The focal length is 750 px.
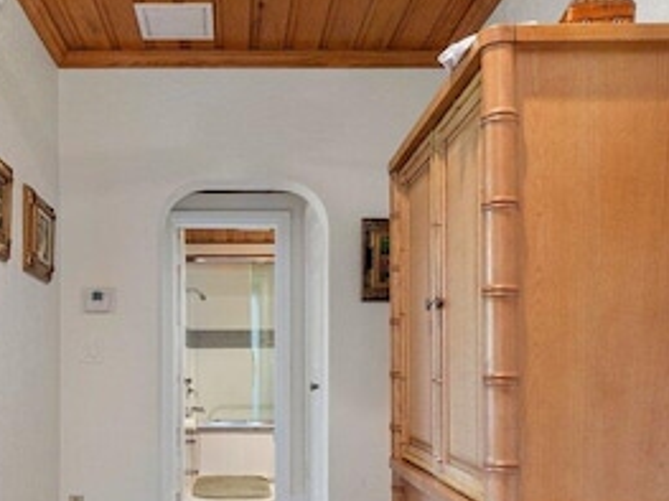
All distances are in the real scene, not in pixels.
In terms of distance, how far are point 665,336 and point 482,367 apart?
0.36 meters

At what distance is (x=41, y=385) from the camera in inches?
127

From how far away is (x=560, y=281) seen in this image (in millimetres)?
1646

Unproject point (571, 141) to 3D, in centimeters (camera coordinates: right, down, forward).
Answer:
(46, -21, 168)

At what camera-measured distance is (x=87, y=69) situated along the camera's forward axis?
12.6 ft

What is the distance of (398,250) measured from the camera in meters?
2.62

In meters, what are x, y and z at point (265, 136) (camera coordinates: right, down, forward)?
(-0.38, -0.57, 3.95)

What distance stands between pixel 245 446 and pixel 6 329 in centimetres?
395

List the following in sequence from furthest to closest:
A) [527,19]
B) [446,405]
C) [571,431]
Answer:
[527,19] → [446,405] → [571,431]

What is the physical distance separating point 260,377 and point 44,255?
444cm

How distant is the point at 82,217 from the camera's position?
3.75 metres

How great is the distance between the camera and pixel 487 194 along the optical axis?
1638 mm

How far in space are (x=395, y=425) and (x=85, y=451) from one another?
6.06 feet

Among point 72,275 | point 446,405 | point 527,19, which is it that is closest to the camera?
point 446,405

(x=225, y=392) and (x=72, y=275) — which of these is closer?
(x=72, y=275)

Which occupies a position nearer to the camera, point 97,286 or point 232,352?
point 97,286

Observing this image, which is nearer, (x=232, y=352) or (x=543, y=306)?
(x=543, y=306)

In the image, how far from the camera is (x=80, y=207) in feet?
12.3

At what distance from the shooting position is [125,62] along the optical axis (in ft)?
12.6

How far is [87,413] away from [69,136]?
56.4 inches

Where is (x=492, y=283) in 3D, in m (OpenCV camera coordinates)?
(0.31, 0.08, 1.60)

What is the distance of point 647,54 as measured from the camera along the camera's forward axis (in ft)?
5.64

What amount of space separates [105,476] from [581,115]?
288 centimetres
